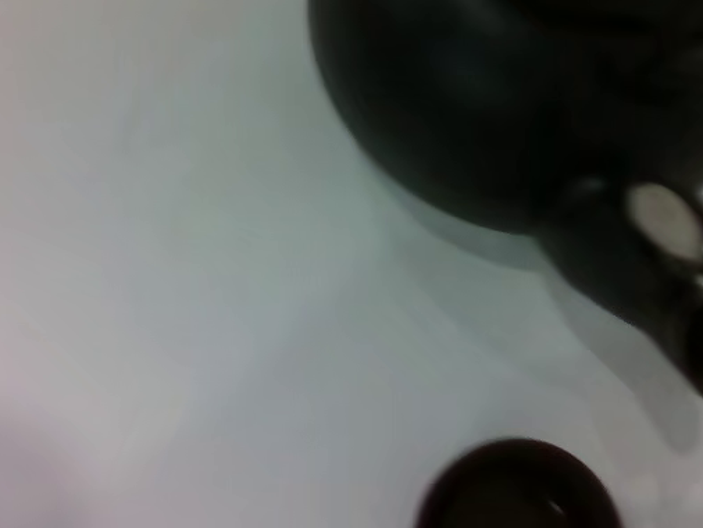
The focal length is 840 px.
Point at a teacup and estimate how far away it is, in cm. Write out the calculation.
Pixel: (517, 495)
Opposite edges: (434, 482), (602, 482)
Apparent size = 602 - 434 = 168 px
Physical size ≈ 4.8 cm
Depth = focal length × physical size / apparent size = 840 × 4.8 / 168 = 24.0 cm
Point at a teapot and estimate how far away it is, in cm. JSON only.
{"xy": [549, 43], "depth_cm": 18.2}
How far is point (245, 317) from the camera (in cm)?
24.5
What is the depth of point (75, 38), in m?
0.268
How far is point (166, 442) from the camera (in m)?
0.232
